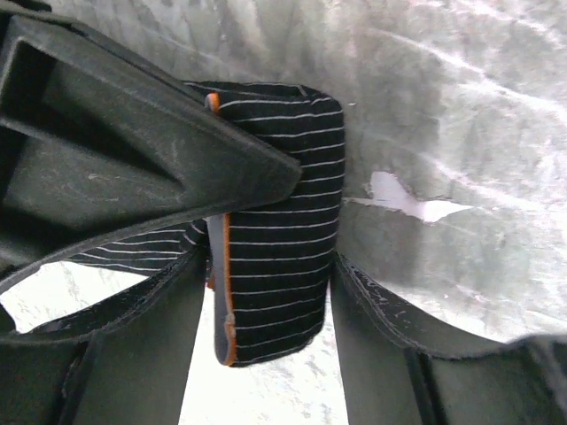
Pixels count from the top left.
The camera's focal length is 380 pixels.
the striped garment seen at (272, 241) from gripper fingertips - 0.027 meters
